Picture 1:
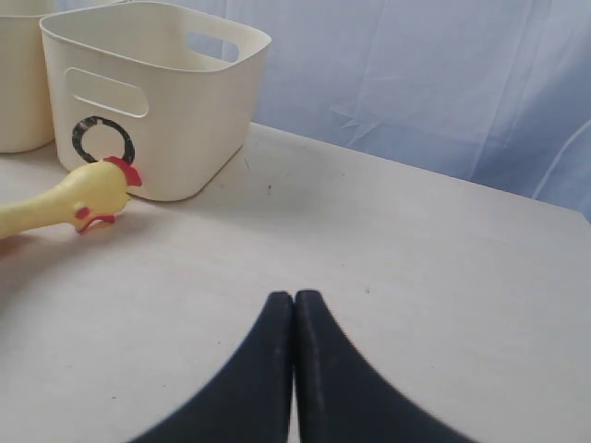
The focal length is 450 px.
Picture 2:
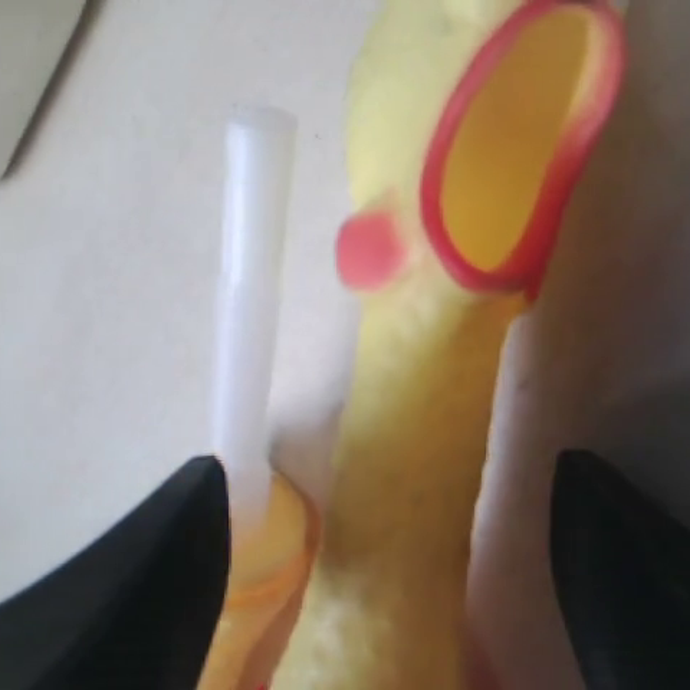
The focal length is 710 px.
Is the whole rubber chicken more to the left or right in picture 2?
right

